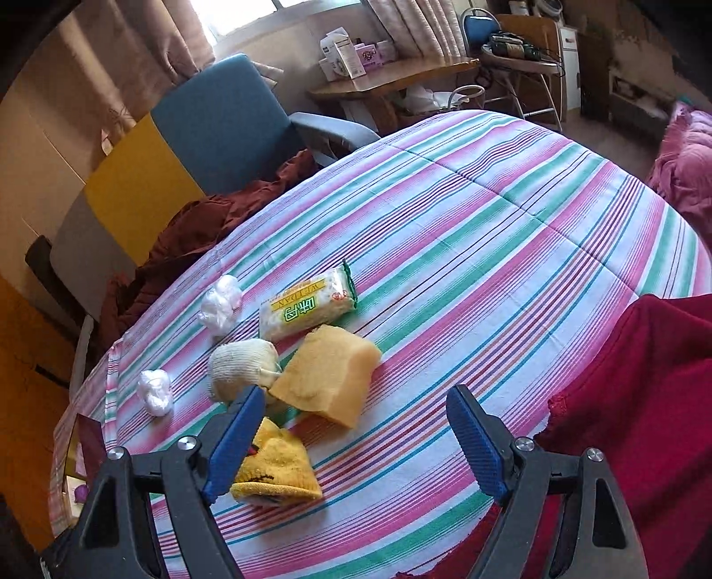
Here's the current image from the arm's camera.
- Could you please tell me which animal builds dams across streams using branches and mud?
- Beavers build dams across streams using branches and mud.
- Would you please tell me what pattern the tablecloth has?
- Multicoloured stripes
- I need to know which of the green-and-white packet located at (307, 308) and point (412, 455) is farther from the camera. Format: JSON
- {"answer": "green-and-white packet located at (307, 308)"}
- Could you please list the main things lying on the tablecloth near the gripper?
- Sponge, packet, rolled-up fabric items, crumpled white balls
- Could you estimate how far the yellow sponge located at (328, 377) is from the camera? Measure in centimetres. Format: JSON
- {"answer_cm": 17.9}
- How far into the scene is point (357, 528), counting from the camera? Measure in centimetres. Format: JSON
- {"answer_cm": 14.5}
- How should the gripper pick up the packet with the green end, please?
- Grip it gently across its narrow middle so that the wrapper and its contents aren't crushed.
